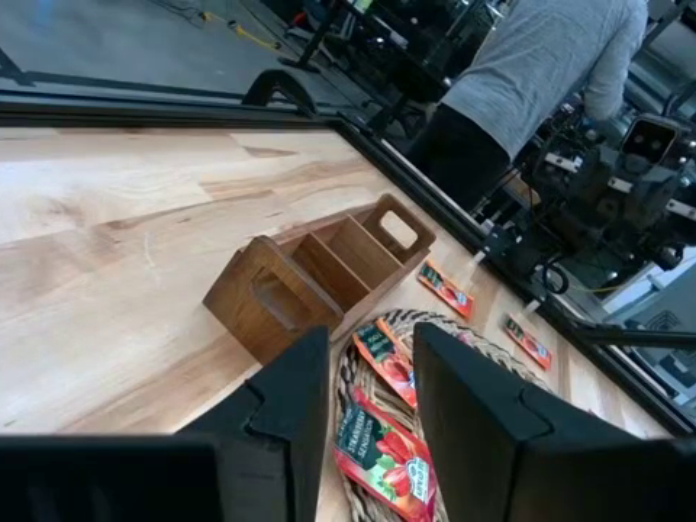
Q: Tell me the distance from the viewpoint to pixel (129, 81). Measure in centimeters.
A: about 238.5 cm
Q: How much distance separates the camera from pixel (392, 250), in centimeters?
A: about 47.4 cm
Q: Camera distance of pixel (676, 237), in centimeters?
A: about 51.1 cm
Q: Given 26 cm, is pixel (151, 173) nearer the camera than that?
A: no
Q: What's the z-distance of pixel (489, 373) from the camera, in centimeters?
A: about 7.9 cm
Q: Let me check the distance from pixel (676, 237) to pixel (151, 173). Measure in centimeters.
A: about 52.9 cm
